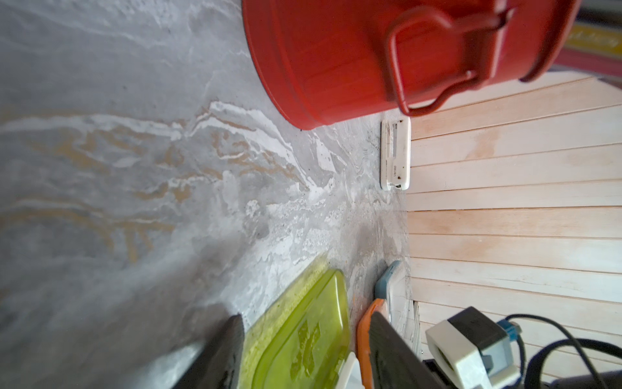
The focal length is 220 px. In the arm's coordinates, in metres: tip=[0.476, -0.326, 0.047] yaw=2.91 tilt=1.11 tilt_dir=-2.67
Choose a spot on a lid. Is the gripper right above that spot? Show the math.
Lid: pixel (303, 337)
Going straight down, the gripper lands at: (260, 310)
Gap right in the picture ≈ 0.040 m
Gap up in the picture ≈ -0.026 m
Picture right, in the arm's axes = (cos(yaw), sin(yaw)) = (cos(2.91), sin(2.91)) = (-0.973, 0.230)
Picture up, in the arm's axes = (-sin(yaw), cos(yaw)) = (-0.230, -0.973)
Move = gap right * picture right + gap up * picture up = 0.040 * (-0.973, 0.230) + (-0.026) * (-0.230, -0.973) = (-0.033, 0.034) m
New position = tip + move = (0.476, -0.326) + (-0.033, 0.034) = (0.443, -0.292) m
Length of the move = sqrt((-0.033)^2 + 0.034^2) = 0.047 m
Lined up (within 0.02 m)? 0.047 >= 0.02, so no
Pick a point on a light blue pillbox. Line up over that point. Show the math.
Light blue pillbox: pixel (384, 283)
Going straight down, the gripper lands at: (260, 310)
Gap right in the picture ≈ 0.203 m
Gap up in the picture ≈ -0.022 m, ignoring height (the point only appears above the landing spot because of the viewpoint)
Picture right, in the arm's axes = (cos(yaw), sin(yaw)) = (cos(2.91), sin(2.91)) = (-0.973, 0.230)
Picture up, in the arm's axes = (-sin(yaw), cos(yaw)) = (-0.230, -0.973)
Move = gap right * picture right + gap up * picture up = 0.203 * (-0.973, 0.230) + (-0.022) * (-0.230, -0.973) = (-0.192, 0.068) m
New position = tip + move = (0.476, -0.326) + (-0.192, 0.068) = (0.284, -0.258) m
Length of the move = sqrt((-0.192)^2 + 0.068^2) = 0.204 m
Lined up to begin with (within 0.02 m)? 0.204 >= 0.02, so no
